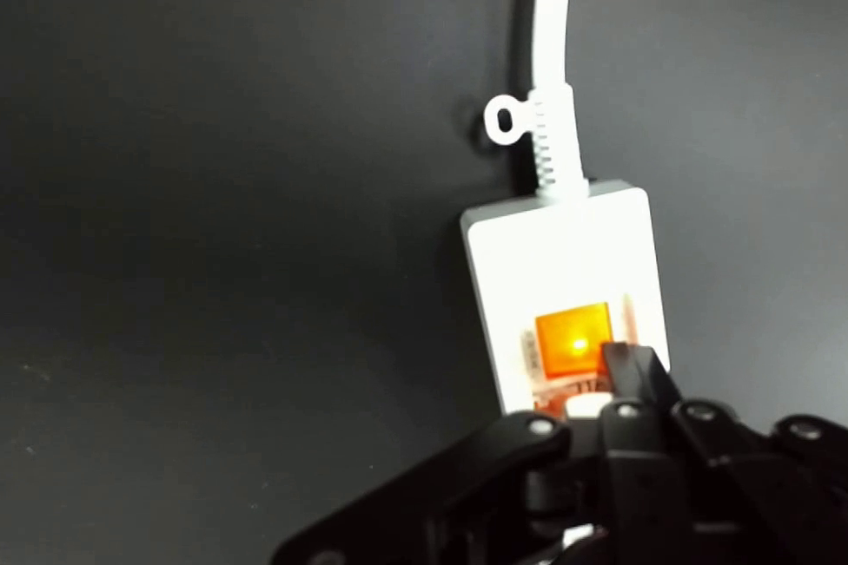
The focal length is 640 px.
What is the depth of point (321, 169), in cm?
18.9
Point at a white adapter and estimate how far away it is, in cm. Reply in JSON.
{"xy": [559, 252], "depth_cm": 17.1}
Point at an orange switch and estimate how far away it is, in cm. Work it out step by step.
Location: (573, 338)
Opposite edges: (539, 348), (612, 336)
Size in the image = sqrt((612 - 539)^2 + (348 - 336)^2) = 74 px
Physical size: about 2.1 cm
Distance = focal length * physical size / size in the image = 640 * 2.1 / 74 = 18.2 cm
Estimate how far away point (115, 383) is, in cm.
19.9
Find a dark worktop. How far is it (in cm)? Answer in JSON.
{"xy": [217, 286], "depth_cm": 19.5}
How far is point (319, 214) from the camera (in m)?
0.192
